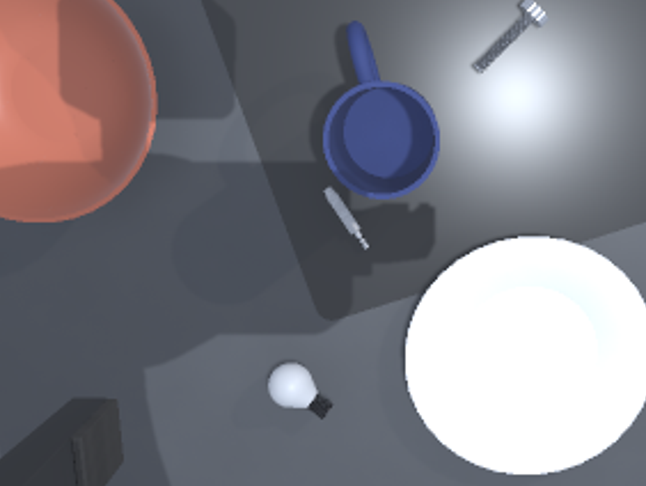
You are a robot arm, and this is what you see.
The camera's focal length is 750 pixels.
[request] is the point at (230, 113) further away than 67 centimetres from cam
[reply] no
